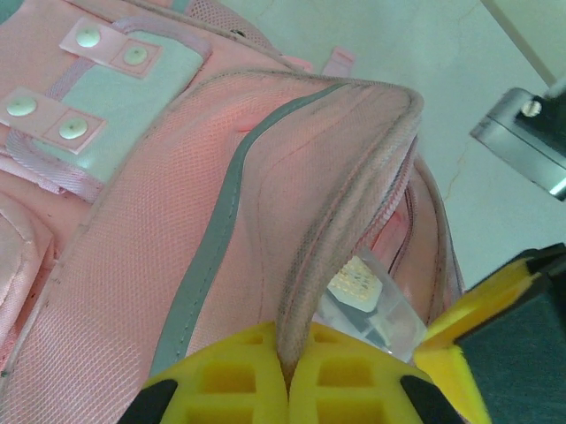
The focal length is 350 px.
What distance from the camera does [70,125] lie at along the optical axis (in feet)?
0.600

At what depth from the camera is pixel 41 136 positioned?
0.587 feet

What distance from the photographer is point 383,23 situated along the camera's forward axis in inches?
16.39

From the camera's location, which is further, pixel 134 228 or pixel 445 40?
pixel 445 40

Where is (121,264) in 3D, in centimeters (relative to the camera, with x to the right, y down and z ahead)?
(-6.9, 2.3, 14.7)

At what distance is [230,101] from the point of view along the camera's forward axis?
0.576 ft

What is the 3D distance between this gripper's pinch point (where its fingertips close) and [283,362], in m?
0.024

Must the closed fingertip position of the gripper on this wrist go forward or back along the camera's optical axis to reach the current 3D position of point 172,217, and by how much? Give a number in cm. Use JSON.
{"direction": "forward", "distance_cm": 6.0}

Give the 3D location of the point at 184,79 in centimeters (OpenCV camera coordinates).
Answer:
(-5.7, -7.6, 20.0)

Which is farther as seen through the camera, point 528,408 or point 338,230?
point 528,408

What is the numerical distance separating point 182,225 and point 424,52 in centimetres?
39.5

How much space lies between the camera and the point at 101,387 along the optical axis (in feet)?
0.439

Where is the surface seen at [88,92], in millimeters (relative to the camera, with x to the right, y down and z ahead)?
(-111, -68, 196)

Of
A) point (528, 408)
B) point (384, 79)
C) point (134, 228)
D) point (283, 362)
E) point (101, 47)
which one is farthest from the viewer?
point (384, 79)

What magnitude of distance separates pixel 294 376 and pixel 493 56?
1.716 ft

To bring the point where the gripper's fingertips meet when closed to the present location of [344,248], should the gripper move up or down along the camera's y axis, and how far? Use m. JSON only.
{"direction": "up", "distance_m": 0.026}

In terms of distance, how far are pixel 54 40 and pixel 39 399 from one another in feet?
0.669

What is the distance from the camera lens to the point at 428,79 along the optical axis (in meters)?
0.404

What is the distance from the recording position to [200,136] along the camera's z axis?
167 mm

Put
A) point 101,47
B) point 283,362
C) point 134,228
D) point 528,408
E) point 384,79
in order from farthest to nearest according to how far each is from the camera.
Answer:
point 384,79 > point 101,47 > point 134,228 > point 528,408 > point 283,362

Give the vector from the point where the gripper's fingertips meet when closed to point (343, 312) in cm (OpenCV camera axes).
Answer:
(2.7, 1.3, 7.2)

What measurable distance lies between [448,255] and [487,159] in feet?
0.817

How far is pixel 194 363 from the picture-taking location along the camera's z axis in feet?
0.228

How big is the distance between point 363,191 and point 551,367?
0.087 metres

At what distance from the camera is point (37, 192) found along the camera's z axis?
0.587 feet

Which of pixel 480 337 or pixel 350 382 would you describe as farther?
pixel 480 337

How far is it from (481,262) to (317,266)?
12.79 inches
